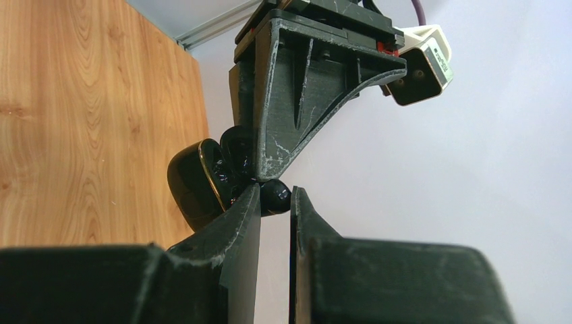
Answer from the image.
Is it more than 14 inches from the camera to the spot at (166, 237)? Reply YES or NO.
YES
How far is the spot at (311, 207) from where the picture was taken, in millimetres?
111 millimetres
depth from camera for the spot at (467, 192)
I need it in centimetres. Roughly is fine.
54 centimetres
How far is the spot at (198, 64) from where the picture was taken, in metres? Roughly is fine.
0.81 metres
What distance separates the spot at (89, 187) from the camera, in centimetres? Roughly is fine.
39 centimetres
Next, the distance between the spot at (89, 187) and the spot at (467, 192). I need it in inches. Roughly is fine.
25 inches
